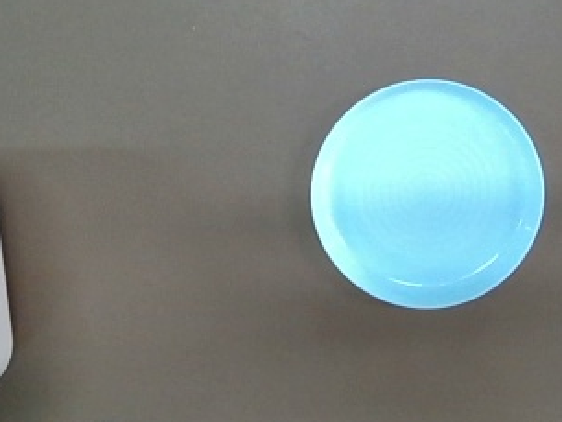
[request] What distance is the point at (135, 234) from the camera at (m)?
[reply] 0.617 meters.
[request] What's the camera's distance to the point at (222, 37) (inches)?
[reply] 22.6 inches.
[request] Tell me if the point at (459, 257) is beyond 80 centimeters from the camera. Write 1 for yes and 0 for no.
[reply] 0
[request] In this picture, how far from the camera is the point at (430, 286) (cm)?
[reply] 58.3 centimeters.
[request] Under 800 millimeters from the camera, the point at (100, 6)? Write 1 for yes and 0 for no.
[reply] 1
